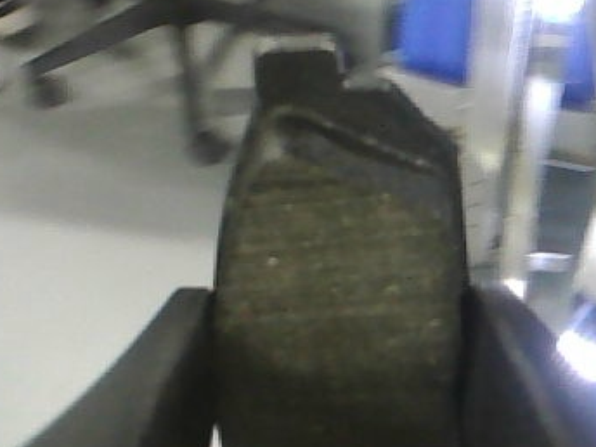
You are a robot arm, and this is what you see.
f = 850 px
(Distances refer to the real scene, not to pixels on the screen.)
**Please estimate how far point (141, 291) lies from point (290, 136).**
53.7 inches

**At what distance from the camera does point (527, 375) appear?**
3.7 inches

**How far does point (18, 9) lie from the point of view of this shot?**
72.8 inches

